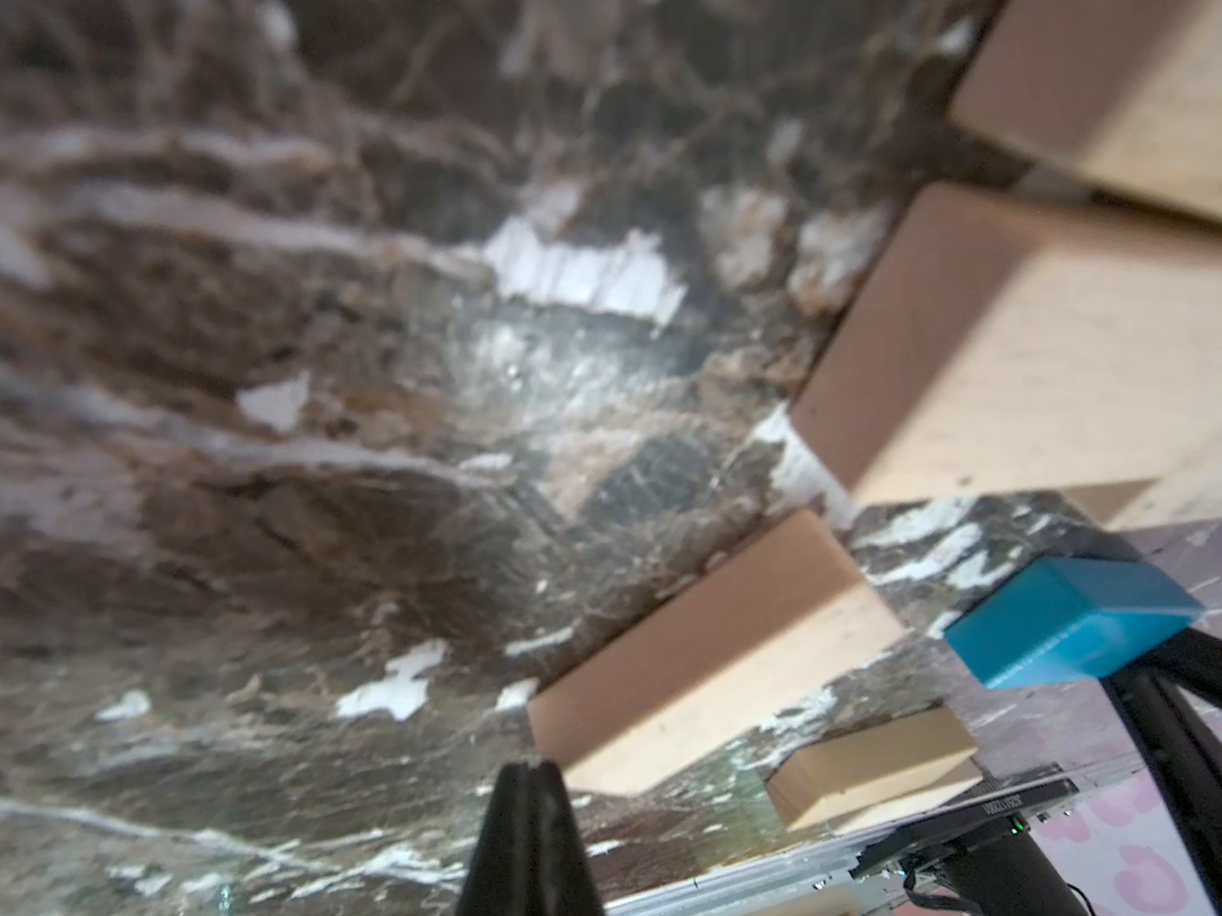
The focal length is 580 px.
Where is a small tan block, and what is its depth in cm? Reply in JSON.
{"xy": [865, 767], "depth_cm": 17.8}
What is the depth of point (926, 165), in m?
0.056
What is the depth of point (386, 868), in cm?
14.9
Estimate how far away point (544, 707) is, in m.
0.104
